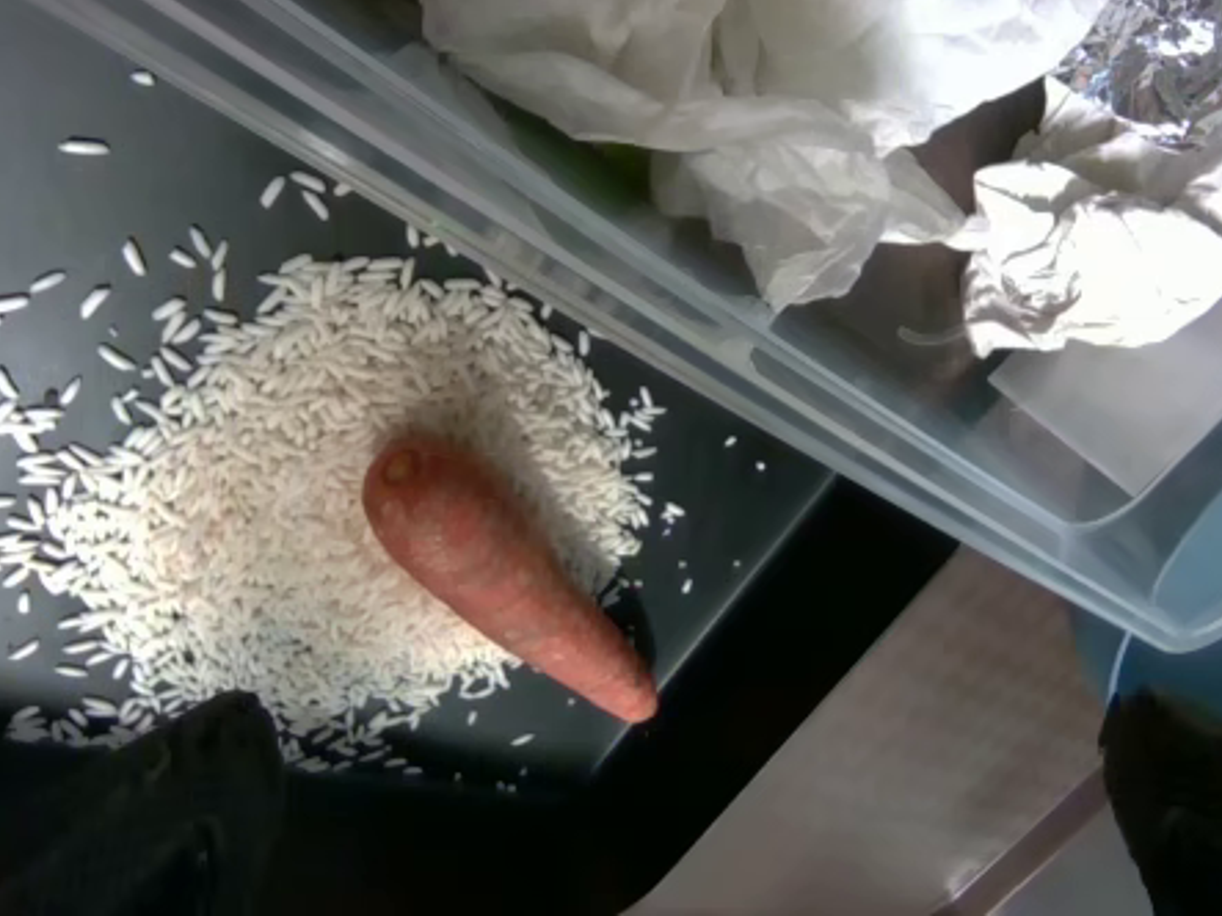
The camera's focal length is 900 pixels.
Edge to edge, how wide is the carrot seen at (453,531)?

Around 2.3 cm.

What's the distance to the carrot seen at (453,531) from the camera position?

Around 18.1 cm.

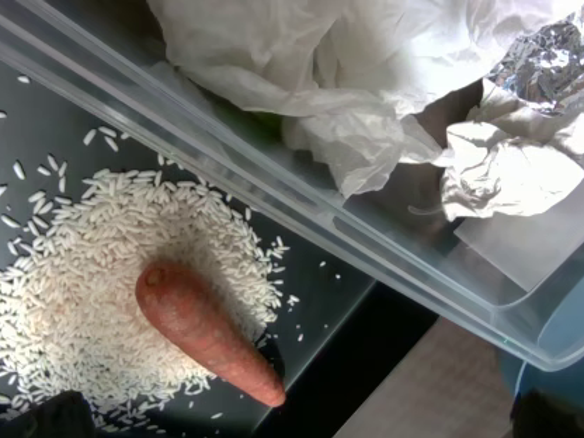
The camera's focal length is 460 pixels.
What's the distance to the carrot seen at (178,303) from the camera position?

Around 18.0 cm.

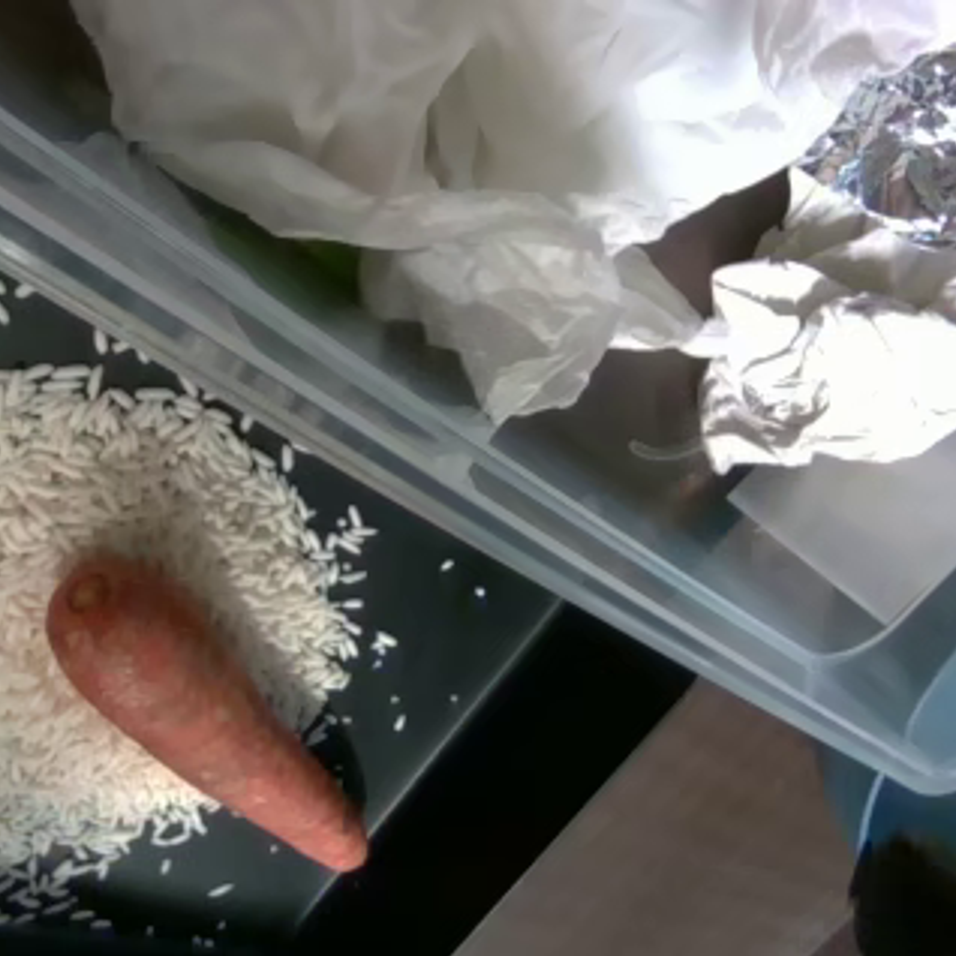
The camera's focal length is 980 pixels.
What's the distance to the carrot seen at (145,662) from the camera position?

Around 18.1 cm.

